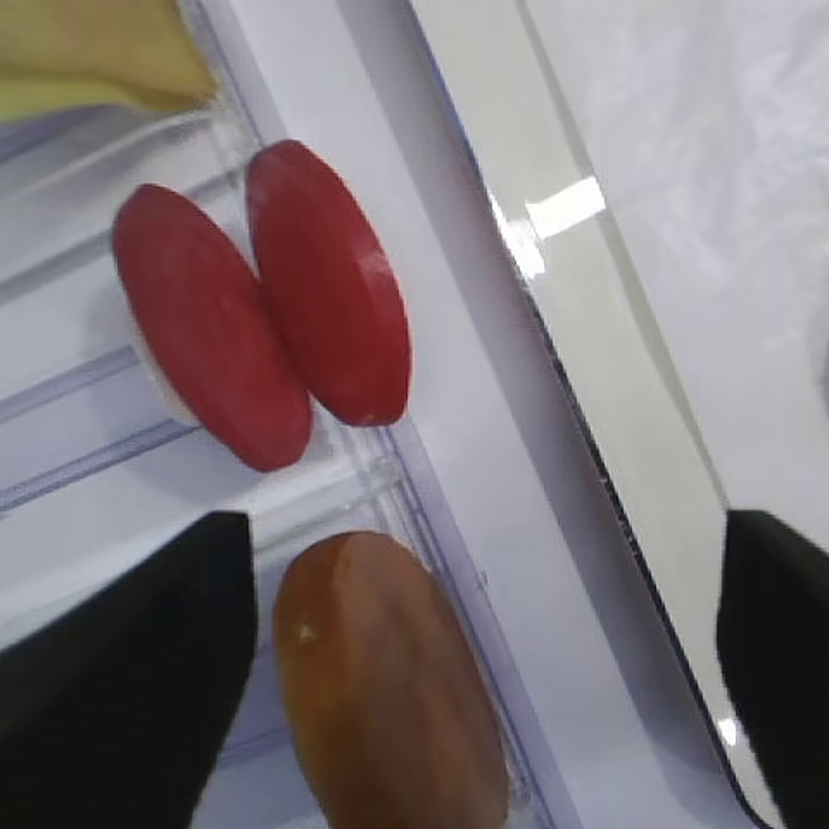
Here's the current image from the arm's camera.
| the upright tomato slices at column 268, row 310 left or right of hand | left |
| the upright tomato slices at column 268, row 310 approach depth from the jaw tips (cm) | 15.2 |
